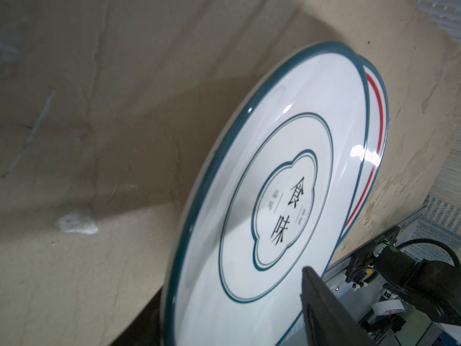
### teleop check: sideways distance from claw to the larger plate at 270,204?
Right 0.019 m.

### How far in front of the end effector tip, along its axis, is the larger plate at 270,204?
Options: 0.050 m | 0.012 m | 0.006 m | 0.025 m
0.050 m

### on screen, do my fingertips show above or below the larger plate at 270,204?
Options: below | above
below

